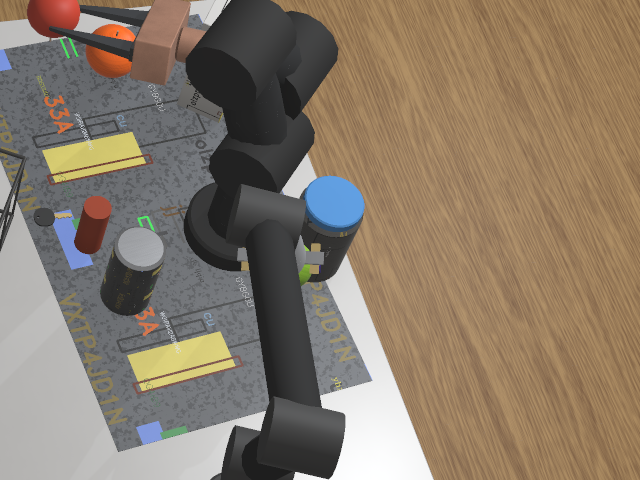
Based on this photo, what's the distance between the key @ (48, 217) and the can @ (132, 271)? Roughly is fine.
0.2 m.

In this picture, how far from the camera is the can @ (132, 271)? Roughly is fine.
2.4 m.

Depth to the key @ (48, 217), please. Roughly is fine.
2.5 m.

